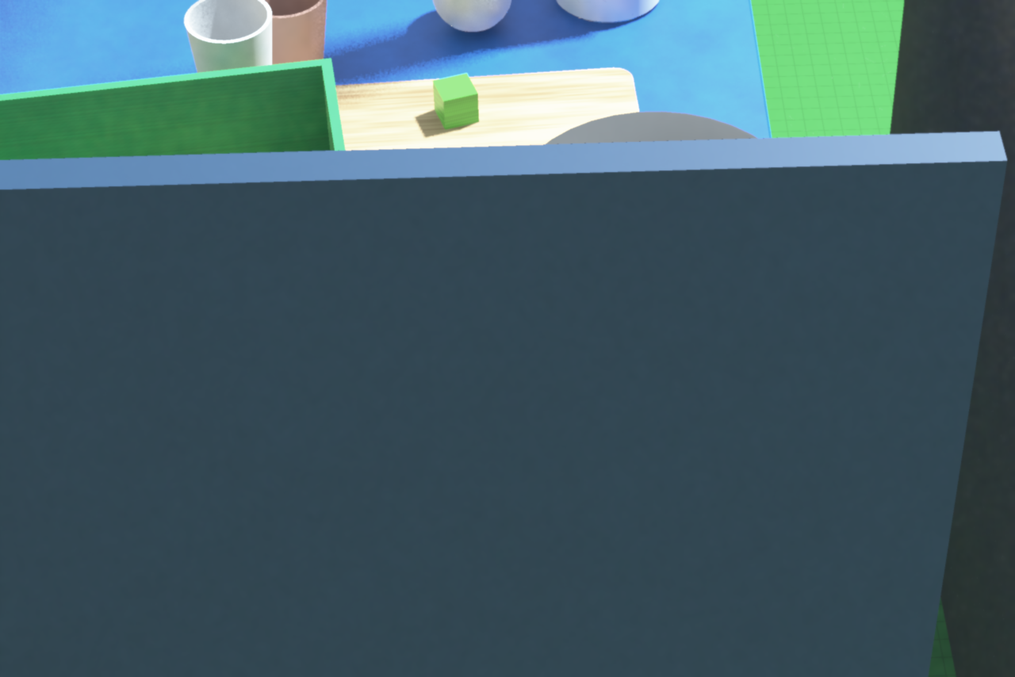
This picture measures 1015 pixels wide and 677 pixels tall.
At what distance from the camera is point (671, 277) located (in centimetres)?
103.6

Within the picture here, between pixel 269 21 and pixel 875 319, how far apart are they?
2.682 feet

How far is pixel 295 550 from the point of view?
115.6cm

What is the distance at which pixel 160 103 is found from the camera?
170.8 centimetres

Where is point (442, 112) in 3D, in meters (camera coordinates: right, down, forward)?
(-0.051, -0.177, 1.836)

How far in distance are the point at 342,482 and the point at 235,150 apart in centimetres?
66.9

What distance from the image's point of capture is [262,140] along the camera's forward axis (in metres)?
1.745

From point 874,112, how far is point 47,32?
1438mm

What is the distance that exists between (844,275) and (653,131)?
0.783 metres

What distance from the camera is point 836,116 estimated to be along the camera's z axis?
10.154ft

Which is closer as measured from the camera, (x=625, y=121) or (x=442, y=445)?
(x=442, y=445)

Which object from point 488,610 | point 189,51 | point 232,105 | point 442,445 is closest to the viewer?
point 442,445

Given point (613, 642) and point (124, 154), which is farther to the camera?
point (124, 154)

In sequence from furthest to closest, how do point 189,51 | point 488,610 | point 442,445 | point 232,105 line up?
1. point 189,51
2. point 232,105
3. point 488,610
4. point 442,445

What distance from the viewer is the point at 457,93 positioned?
72.00 inches

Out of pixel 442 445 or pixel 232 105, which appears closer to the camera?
pixel 442 445

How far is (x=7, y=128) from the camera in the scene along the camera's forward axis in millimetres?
1703

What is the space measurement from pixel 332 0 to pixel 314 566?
0.904 m

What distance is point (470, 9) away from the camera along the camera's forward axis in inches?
74.55

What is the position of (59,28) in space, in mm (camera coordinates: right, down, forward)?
(-372, -257, 1954)

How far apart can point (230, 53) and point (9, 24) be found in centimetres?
30.1

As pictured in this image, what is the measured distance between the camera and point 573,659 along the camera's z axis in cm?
121.6

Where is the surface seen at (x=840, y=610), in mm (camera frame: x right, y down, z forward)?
(169, 138, 1193)
